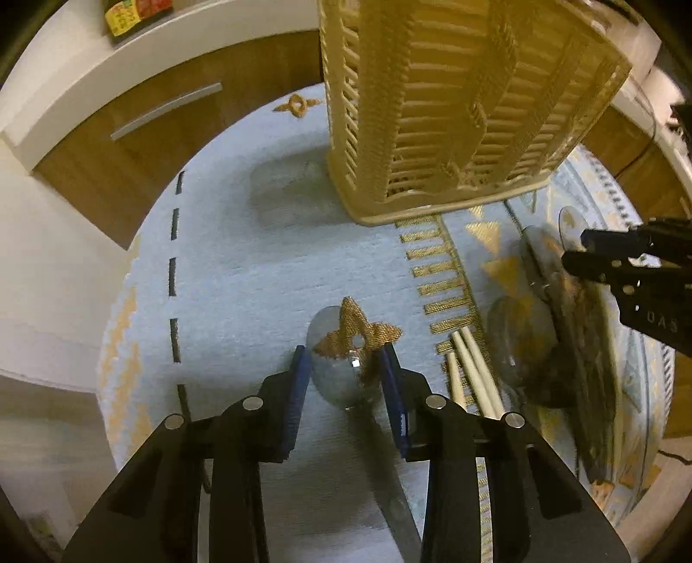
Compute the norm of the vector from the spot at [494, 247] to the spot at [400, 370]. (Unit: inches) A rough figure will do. Approx. 4 inches.
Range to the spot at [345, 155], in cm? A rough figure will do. Approx. 13 centimeters.
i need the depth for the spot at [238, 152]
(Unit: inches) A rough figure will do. Approx. 7 inches.
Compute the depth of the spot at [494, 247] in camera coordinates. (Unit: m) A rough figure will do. Approx. 0.15 meters.
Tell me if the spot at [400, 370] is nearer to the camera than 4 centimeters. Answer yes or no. No.
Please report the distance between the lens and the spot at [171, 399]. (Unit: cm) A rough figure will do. Approx. 12 centimeters.
